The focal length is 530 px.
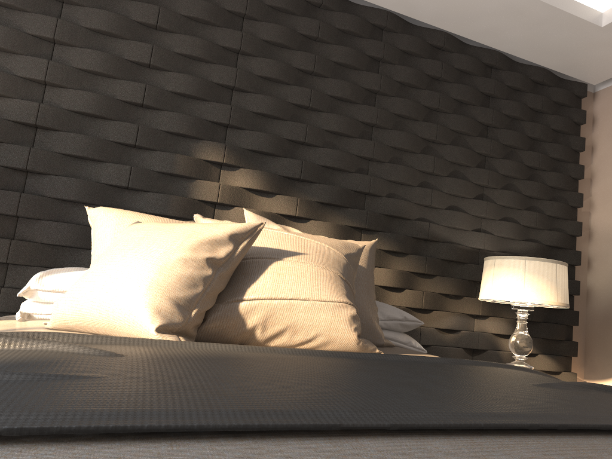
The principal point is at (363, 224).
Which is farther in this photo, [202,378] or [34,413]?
[202,378]

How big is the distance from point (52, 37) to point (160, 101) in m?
0.50

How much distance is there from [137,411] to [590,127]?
3.84 m

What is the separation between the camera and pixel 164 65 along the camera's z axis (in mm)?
2517

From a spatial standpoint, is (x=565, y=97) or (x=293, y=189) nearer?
(x=293, y=189)

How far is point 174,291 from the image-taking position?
1.37m

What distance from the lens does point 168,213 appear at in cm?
244

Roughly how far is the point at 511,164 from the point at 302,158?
1386mm

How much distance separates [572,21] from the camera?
301cm

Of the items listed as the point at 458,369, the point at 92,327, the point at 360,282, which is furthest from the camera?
the point at 360,282

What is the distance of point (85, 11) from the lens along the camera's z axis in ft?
7.89

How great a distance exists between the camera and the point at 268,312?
154cm

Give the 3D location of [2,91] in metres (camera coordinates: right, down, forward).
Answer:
(-1.53, -0.56, 2.22)

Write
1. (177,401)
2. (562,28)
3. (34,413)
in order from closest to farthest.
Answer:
(34,413) → (177,401) → (562,28)

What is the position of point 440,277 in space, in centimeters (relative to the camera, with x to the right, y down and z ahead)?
(44, 31, 306)

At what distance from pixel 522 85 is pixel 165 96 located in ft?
7.31

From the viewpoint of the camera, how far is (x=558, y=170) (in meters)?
3.57

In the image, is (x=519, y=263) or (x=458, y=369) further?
(x=519, y=263)

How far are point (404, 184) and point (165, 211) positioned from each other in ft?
4.32

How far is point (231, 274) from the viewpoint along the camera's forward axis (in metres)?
1.57

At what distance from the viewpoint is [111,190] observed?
7.82ft

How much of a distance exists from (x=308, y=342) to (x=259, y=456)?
999mm

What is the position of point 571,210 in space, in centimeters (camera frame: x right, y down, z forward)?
(140, -9, 356)
